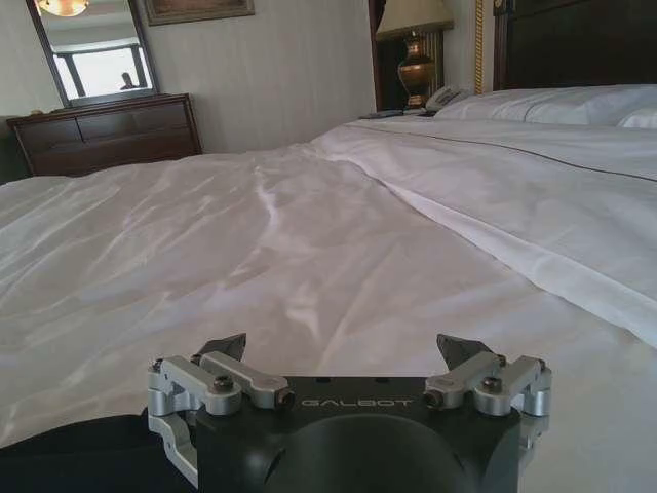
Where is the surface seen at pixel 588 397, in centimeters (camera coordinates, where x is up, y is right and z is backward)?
(-9.7, 17.4, -26.1)

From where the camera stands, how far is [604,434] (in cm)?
23.6

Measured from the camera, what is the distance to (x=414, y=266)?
0.452 metres

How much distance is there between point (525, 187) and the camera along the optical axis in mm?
528

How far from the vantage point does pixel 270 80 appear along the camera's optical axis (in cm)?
328.6

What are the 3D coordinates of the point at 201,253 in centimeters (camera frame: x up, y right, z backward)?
(-0.5, -17.9, -59.1)

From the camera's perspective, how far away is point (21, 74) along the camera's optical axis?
2.842m

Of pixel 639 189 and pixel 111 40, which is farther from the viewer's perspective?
pixel 111 40

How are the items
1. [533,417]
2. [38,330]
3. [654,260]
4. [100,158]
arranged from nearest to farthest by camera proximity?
[533,417], [654,260], [38,330], [100,158]

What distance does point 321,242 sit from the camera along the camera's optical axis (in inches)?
22.21

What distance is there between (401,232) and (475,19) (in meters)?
2.013

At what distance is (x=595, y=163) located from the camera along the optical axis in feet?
1.743

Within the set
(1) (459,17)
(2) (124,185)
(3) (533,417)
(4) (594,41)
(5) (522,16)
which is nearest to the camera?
(3) (533,417)

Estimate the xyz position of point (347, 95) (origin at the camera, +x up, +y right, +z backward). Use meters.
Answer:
(1.342, 0.208, -3.468)

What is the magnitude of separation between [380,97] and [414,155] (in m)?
2.867

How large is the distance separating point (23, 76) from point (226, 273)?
10.919 feet

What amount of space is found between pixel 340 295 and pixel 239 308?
0.360 feet

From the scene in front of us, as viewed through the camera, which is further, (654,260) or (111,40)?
(111,40)

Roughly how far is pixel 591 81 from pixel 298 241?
1494 millimetres

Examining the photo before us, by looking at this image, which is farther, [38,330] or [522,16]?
[522,16]

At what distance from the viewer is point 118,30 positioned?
289.0cm

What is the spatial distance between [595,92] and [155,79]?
290.7cm

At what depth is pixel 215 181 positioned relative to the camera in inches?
42.61
